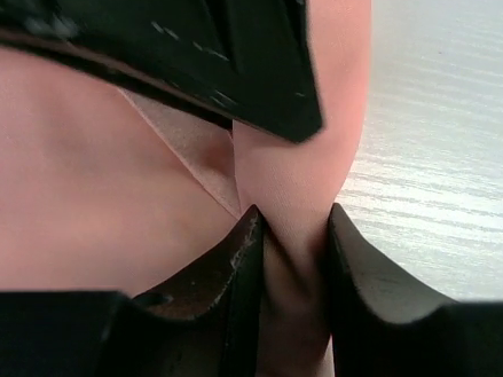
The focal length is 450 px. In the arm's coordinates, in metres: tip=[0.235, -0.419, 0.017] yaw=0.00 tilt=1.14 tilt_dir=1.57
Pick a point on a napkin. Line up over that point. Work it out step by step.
Napkin: pixel (62, 191)
Spot straight below the gripper: (292, 215)
Offset right in the image ≈ -0.080 m
Offset up in the image ≈ 0.008 m
Image right, in the arm's axes = (cos(yaw), sin(yaw)) = (cos(0.00), sin(0.00)) = (1.000, 0.000)
Image up, in the arm's axes = (-sin(yaw), cos(yaw)) = (0.000, 1.000)
Move = offset right × image right + offset up × image up = -0.080 × (1.000, 0.000) + 0.008 × (0.000, 1.000) = (-0.080, 0.008) m
Goal = tip + move = (0.235, -0.419) + (-0.080, 0.008) = (0.155, -0.411) m
Length of the move = √((-0.080)² + 0.008²) = 0.080 m
Lined up before moving (within 0.02 m)? 0.080 ≥ 0.02, so no
